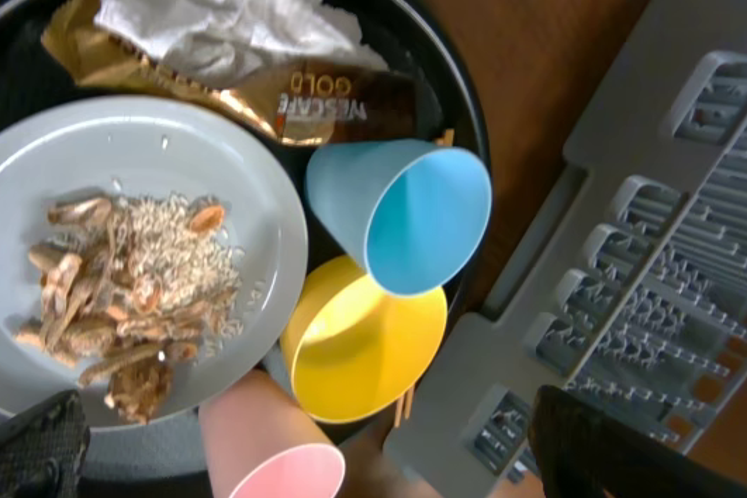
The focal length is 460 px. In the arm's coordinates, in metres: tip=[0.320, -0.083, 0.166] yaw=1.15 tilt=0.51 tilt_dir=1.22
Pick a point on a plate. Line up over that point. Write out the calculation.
Plate: at (134, 147)
Where the gripper would land: (148, 197)
Error right in the image ≈ -0.004 m
Error up in the image ≈ 0.026 m
Image right, in the arm's axes = (cos(yaw), sin(yaw)) = (cos(1.15), sin(1.15)) = (0.408, 0.913)
Image up, in the arm's axes = (-sin(yaw), cos(yaw)) = (-0.913, 0.408)
Move = error right × image right + error up × image up = -0.004 × (0.408, 0.913) + 0.026 × (-0.913, 0.408) = (-0.025, 0.007) m
New position = tip + move = (0.320, -0.083) + (-0.025, 0.007) = (0.295, -0.076) m
Length of the move = √((-0.025)² + 0.007²) = 0.026 m
Lined up already (within 0.02 m)? 0.026 ≥ 0.02, so no
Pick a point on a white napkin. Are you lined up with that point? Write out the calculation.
White napkin: at (218, 38)
Where the gripper would land: (148, 197)
Error right in the image ≈ 0.030 m
Error up in the image ≈ 0.073 m
Image right, in the arm's axes = (cos(yaw), sin(yaw)) = (cos(1.15), sin(1.15)) = (0.408, 0.913)
Image up, in the arm's axes = (-sin(yaw), cos(yaw)) = (-0.913, 0.408)
Move = error right × image right + error up × image up = 0.030 × (0.408, 0.913) + 0.073 × (-0.913, 0.408) = (-0.054, 0.057) m
New position = tip + move = (0.320, -0.083) + (-0.054, 0.057) = (0.266, -0.026) m
Length of the move = √((-0.054)² + 0.057²) = 0.079 m
Lined up (within 0.02 m)? 0.079 ≥ 0.02, so no
